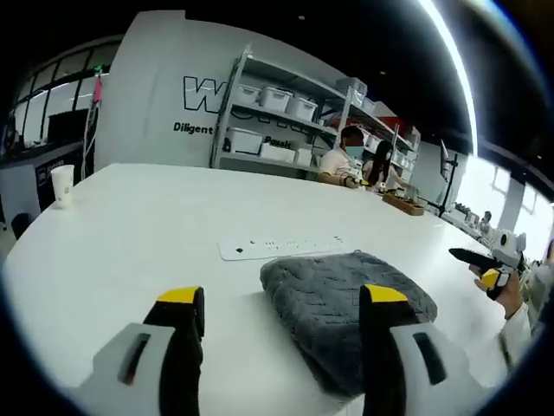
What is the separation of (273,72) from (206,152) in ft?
4.428

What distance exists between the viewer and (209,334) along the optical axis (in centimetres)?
13.2

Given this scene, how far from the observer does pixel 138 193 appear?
356mm

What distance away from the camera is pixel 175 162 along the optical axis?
2048 mm

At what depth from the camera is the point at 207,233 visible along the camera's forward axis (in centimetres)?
29.6

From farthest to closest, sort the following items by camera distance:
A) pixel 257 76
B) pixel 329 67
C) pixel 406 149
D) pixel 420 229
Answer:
pixel 406 149 → pixel 329 67 → pixel 257 76 → pixel 420 229

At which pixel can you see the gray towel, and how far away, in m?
(346, 308), 0.145 m

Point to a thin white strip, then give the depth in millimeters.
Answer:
(281, 246), 315 millimeters

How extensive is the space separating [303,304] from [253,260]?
0.129m

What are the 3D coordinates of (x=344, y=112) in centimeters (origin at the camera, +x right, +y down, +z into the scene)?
(86.3, -129.6, 213.1)

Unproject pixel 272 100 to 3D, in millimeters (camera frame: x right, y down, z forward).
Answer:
(-89, -1153, 1734)

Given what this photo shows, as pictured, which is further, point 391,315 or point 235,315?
point 235,315

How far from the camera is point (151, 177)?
48.6 centimetres

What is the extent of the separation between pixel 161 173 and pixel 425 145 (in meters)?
6.448

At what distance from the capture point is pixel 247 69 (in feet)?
5.884

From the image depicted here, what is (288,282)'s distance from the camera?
0.168 metres

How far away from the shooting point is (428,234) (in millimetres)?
620

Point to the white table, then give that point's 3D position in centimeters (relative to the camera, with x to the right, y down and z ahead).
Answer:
(130,234), at (-24.3, 4.3, 22.0)

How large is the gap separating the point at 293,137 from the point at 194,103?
156.4 cm

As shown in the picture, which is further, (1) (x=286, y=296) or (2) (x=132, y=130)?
(2) (x=132, y=130)
